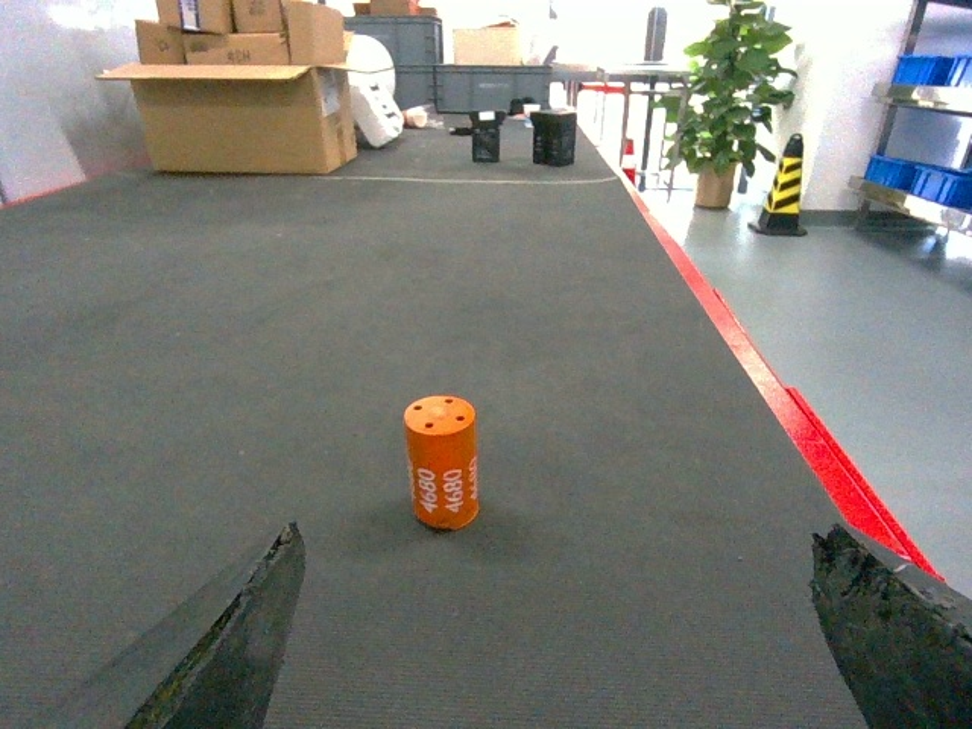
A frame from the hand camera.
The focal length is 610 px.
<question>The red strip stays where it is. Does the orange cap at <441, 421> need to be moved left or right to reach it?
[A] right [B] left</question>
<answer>A</answer>
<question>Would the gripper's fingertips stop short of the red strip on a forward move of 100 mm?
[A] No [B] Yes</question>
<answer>B</answer>
